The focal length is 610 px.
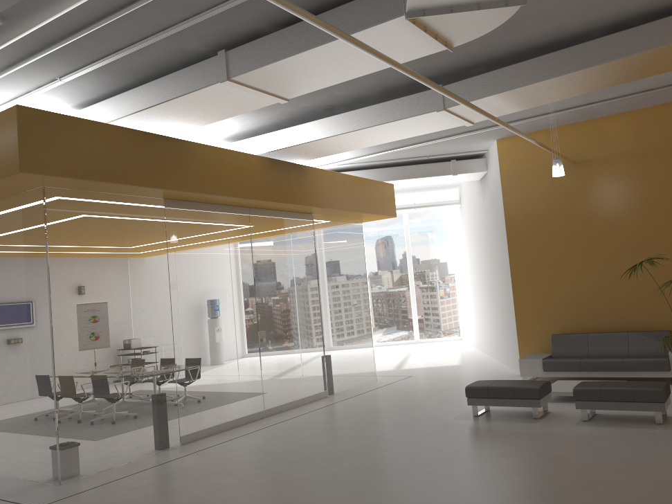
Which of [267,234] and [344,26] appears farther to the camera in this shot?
[267,234]

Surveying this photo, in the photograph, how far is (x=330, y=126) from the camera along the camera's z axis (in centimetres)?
874

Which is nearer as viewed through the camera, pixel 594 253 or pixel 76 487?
pixel 76 487

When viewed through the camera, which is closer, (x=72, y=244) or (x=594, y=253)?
(x=72, y=244)

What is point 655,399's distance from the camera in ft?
23.1

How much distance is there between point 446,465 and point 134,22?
5.25 metres

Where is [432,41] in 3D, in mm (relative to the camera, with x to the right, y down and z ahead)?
(914, -1997, 5843)

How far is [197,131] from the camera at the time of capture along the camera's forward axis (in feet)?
31.2

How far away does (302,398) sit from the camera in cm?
1030

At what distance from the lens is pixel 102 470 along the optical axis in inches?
278

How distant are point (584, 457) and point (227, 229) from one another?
5703 mm

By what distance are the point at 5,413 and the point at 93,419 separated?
3.68ft

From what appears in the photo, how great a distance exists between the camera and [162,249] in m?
8.16

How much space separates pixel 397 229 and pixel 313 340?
982cm

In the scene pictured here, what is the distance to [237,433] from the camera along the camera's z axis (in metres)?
8.48

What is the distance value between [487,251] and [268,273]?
5.97 meters

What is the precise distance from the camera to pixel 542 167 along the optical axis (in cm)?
1139

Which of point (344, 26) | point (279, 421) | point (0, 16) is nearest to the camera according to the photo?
point (0, 16)

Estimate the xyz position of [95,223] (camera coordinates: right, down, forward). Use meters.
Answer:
(-2.89, -0.35, 7.36)

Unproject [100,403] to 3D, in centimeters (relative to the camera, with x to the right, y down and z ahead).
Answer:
(-275, 177, 714)

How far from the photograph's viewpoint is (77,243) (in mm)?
7119

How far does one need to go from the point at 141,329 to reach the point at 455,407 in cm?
458

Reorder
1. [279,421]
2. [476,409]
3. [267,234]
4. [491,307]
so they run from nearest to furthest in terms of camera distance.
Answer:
[476,409] → [279,421] → [267,234] → [491,307]
